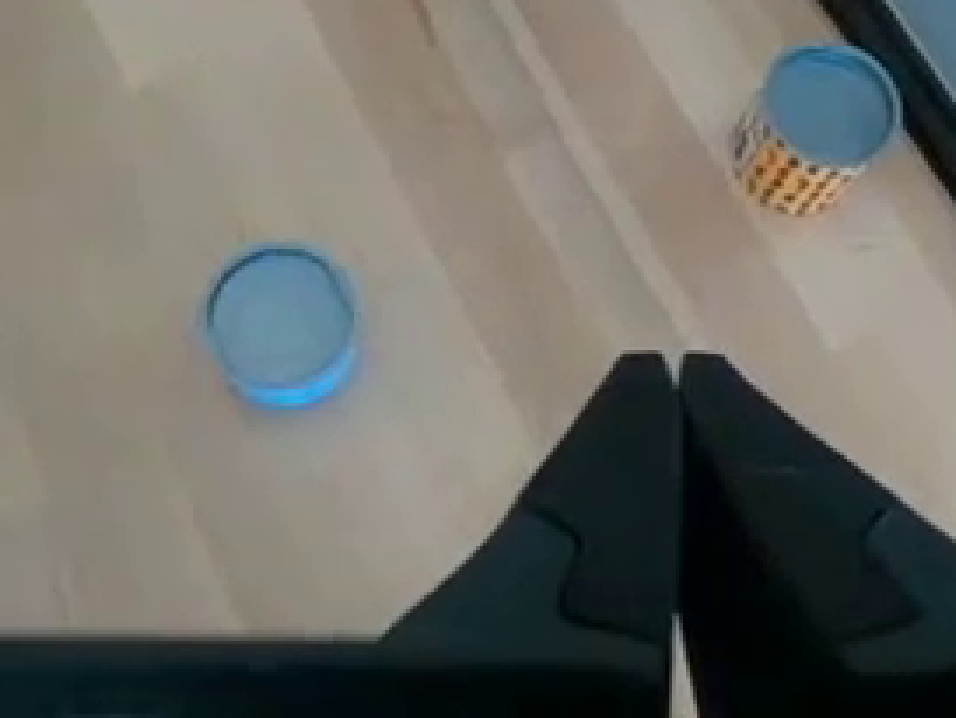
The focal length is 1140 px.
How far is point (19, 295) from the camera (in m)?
0.493
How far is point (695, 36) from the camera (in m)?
0.585
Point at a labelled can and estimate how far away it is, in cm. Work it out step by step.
Location: (817, 124)
Endpoints: (772, 205), (860, 54)
Apparent size = √((860 - 772)² + (205 - 54)²) = 175 px
True size ≈ 8.1 cm
Distance = focal length · true size / apparent size = 1140 · 8.1 / 175 = 52.8 cm
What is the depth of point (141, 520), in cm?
46.5
